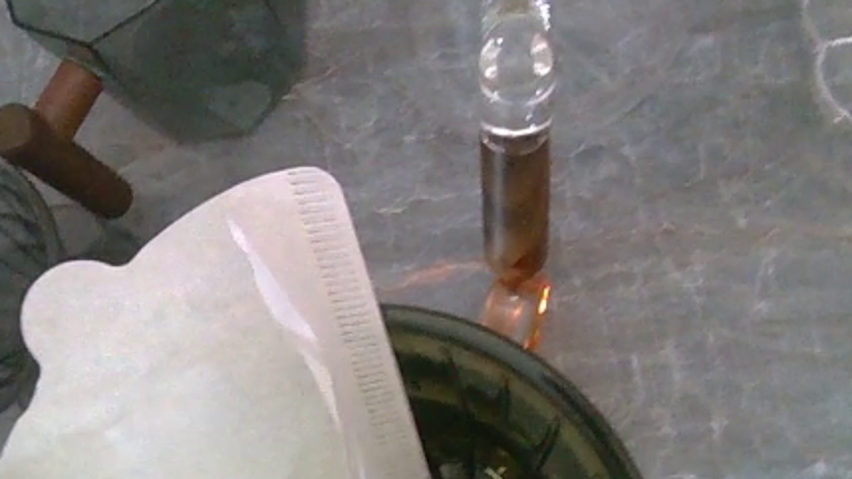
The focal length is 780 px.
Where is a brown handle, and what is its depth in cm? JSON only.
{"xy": [22, 138], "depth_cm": 26.1}
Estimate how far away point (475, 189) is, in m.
0.312
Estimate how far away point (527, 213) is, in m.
0.241
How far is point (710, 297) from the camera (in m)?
0.284
